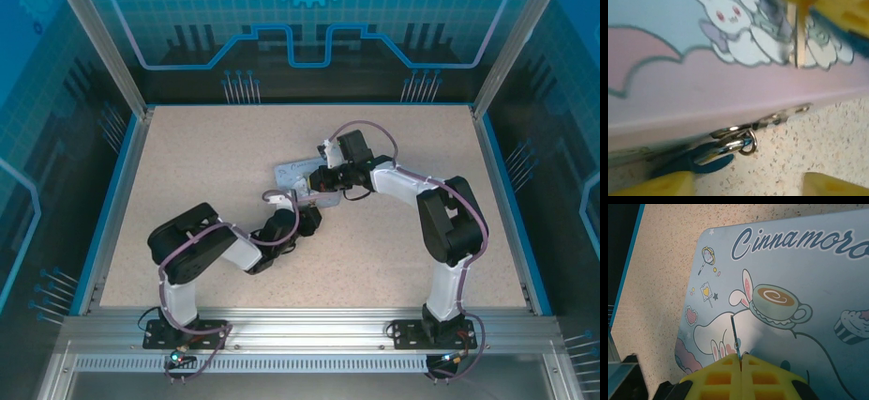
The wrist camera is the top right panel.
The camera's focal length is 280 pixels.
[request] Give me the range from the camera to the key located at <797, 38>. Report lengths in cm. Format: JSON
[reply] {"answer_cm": 7.2}
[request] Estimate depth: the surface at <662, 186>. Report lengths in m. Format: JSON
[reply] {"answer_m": 0.081}
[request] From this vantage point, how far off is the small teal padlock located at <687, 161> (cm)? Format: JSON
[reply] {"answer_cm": 11.7}
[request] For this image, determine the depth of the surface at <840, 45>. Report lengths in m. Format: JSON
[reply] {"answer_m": 0.096}
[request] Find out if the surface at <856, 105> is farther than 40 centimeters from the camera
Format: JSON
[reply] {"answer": false}
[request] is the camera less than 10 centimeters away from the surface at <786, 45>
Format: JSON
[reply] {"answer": true}
